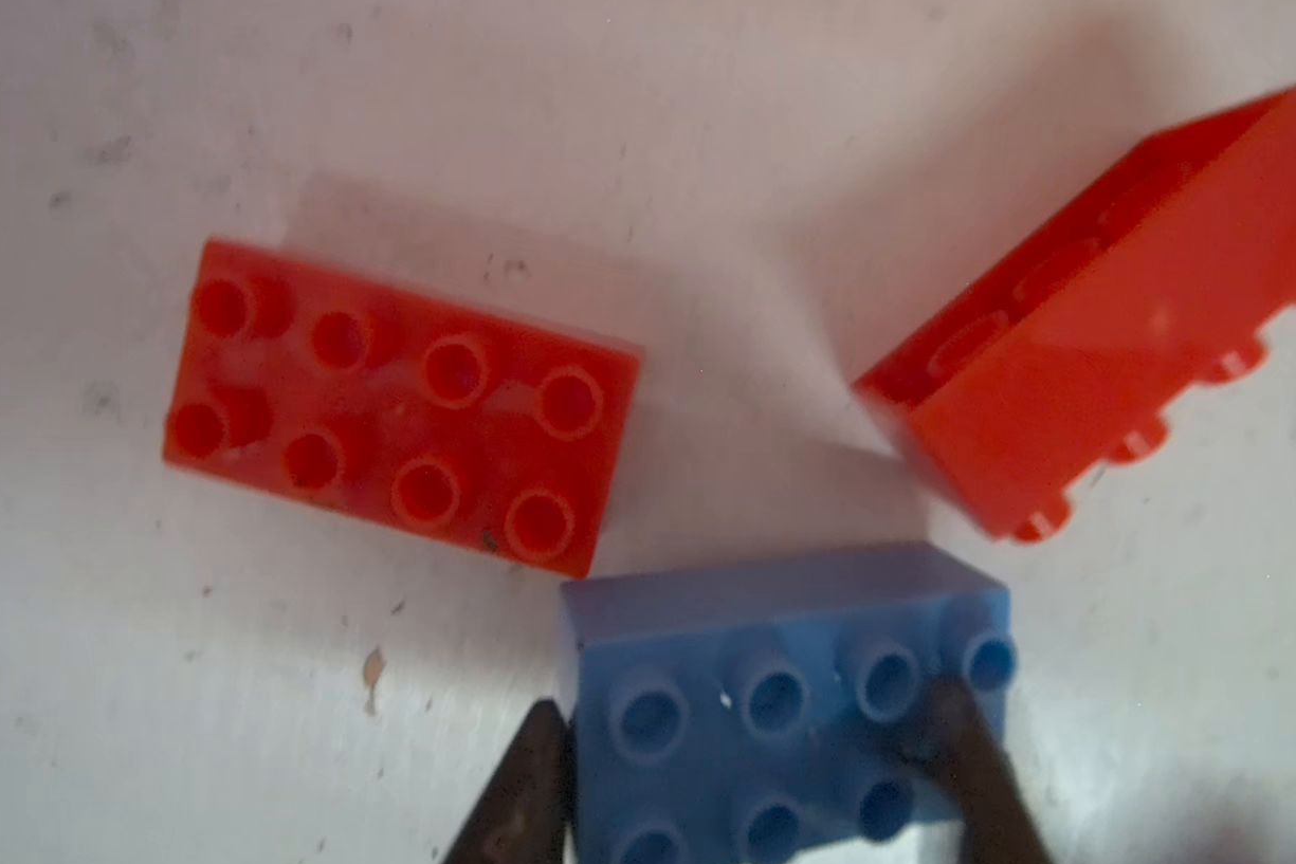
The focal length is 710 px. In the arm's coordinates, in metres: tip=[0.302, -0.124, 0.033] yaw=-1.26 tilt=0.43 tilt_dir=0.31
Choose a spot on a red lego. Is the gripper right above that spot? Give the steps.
Red lego: at (1230, 218)
Where the gripper would land: (669, 753)
Error right in the image ≈ 0.070 m
Error up in the image ≈ 0.066 m
Image right, in the arm's axes = (cos(yaw), sin(yaw)) = (cos(-1.26), sin(-1.26)) = (0.306, -0.952)
Image up, in the arm's axes = (-sin(yaw), cos(yaw)) = (0.952, 0.306)
Move = error right × image right + error up × image up = 0.070 × (0.306, -0.952) + 0.066 × (0.952, 0.306) = (0.084, -0.046) m
Target = tip + move = (0.302, -0.124) + (0.084, -0.046) = (0.386, -0.170) m
Distance to move = √(0.084² + (-0.046)²) = 0.096 m
Lined up (within 0.02 m)? 0.096 ≥ 0.02, so no
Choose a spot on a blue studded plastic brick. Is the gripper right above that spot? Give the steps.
Blue studded plastic brick: at (750, 673)
Where the gripper would land: (669, 753)
Error right in the image ≈ 0.010 m
Error up in the image ≈ 0.015 m
Image right, in the arm's axes = (cos(yaw), sin(yaw)) = (cos(-1.26), sin(-1.26)) = (0.306, -0.952)
Image up, in the arm's axes = (-sin(yaw), cos(yaw)) = (0.952, 0.306)
Move = error right × image right + error up × image up = 0.010 × (0.306, -0.952) + 0.015 × (0.952, 0.306) = (0.017, -0.005) m
Target = tip + move = (0.302, -0.124) + (0.017, -0.005) = (0.319, -0.129) m
Distance to move = √(0.017² + (-0.005)²) = 0.018 m
Lined up (within 0.02 m)? 0.018 < 0.02, so yes
